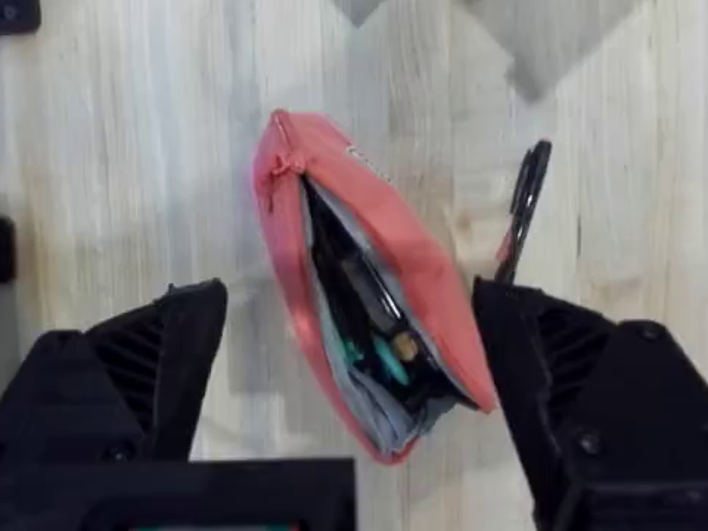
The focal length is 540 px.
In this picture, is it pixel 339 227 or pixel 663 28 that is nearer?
pixel 339 227

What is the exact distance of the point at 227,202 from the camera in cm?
38.7

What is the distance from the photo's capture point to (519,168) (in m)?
0.390

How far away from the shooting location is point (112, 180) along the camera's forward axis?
1.261 ft

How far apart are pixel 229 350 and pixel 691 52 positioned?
15.60 inches

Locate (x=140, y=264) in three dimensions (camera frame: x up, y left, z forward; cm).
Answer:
(0.1, 15.5, 38.9)

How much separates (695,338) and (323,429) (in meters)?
0.283

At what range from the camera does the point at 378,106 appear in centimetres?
38.5

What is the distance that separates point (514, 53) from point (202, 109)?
0.739 feet

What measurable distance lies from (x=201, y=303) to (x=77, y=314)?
0.836 ft

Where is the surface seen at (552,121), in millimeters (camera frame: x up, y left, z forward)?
(104, -142, 388)

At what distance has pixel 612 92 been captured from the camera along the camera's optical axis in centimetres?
38.8

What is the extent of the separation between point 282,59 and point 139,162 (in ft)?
0.413

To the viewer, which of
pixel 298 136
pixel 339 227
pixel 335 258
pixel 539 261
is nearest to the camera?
pixel 298 136

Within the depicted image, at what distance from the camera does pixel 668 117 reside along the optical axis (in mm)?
390

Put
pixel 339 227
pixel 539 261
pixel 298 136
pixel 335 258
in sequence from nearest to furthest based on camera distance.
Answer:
1. pixel 298 136
2. pixel 339 227
3. pixel 335 258
4. pixel 539 261

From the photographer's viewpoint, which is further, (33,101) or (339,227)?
(33,101)

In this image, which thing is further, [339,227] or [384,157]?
[384,157]

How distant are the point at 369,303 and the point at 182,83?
204mm

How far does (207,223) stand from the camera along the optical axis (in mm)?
388

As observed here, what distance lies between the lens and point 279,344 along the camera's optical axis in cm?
39.6

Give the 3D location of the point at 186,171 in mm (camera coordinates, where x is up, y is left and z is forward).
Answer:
(67, 120, 385)

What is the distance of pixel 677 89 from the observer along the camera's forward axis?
1.276 ft
